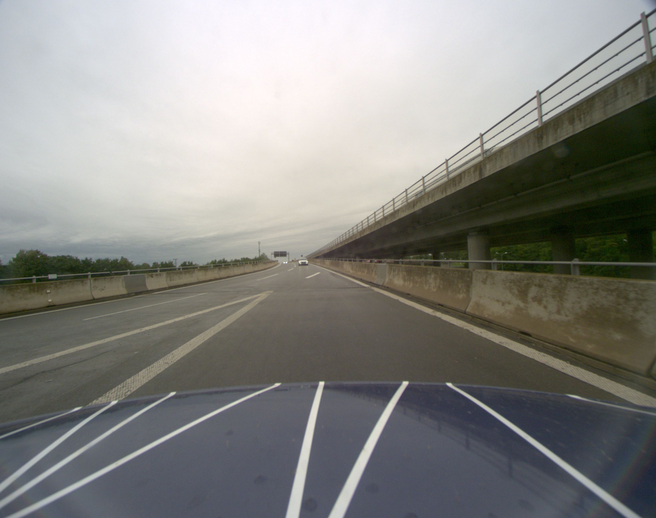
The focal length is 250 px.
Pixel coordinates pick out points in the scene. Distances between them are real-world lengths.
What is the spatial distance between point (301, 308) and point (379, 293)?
156 inches

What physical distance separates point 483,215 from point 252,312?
13.5 m

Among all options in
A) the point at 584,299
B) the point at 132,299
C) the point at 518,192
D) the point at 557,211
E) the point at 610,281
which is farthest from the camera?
the point at 610,281

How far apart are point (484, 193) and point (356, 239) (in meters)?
18.8

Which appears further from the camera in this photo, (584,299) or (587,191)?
(587,191)

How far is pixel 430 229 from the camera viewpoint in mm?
19953

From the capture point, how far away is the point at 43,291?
9.66m

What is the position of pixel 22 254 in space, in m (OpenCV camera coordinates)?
(-95.44, -1.45, 75.12)

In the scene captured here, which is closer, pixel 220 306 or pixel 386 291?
pixel 220 306

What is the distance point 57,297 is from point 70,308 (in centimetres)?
64

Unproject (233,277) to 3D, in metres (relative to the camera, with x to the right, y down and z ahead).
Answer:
(-9.12, 1.82, 23.55)

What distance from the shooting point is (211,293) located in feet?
44.1

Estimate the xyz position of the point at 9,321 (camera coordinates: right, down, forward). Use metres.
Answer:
(-11.26, 2.22, 8.49)

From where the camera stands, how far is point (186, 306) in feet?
32.3

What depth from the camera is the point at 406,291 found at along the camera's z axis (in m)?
8.94

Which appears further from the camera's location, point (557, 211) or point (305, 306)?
point (557, 211)

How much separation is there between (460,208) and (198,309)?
14.2 metres

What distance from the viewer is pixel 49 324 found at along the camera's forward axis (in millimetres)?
7642

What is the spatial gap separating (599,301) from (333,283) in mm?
12330

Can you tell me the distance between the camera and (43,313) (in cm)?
950

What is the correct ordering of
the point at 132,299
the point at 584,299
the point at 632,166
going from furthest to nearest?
the point at 132,299 → the point at 632,166 → the point at 584,299

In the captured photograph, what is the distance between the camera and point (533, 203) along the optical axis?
443 inches

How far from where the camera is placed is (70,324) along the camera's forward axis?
750 centimetres
